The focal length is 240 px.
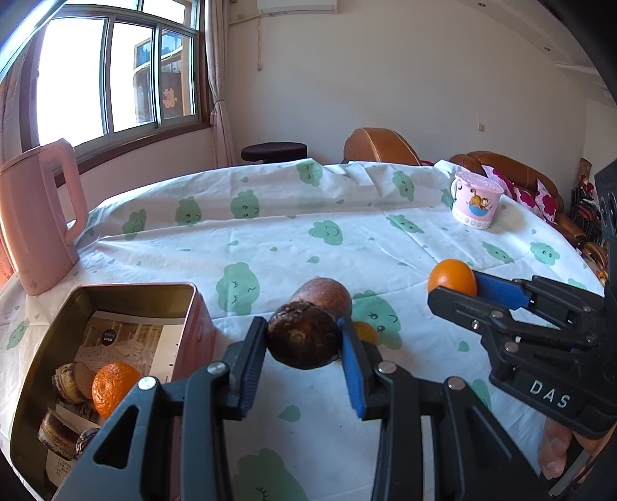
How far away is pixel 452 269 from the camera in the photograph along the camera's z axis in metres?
0.128

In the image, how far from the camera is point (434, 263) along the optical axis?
0.252 metres

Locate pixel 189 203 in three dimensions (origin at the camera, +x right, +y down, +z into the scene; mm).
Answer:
(-174, -93, 329)

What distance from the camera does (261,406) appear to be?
0.131 meters

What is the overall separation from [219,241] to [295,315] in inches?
8.59

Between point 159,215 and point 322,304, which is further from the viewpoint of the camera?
point 159,215

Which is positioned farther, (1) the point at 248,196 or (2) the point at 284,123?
(2) the point at 284,123

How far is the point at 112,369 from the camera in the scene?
0.104 m

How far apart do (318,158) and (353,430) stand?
8.191ft

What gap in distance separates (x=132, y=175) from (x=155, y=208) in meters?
1.173

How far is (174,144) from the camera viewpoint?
1.413m

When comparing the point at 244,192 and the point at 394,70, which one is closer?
the point at 244,192

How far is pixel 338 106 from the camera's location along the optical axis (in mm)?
1950

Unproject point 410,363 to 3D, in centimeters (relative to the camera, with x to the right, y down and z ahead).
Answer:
(8.2, 7.6, 15.4)

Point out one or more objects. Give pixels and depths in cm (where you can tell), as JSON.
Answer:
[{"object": "pink kettle", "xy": [42, 216]}, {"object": "open pink tin", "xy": [135, 288], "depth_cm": 15.9}]

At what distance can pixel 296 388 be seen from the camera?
0.143 meters

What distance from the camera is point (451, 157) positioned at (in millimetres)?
2047

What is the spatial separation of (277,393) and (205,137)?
2.271 m
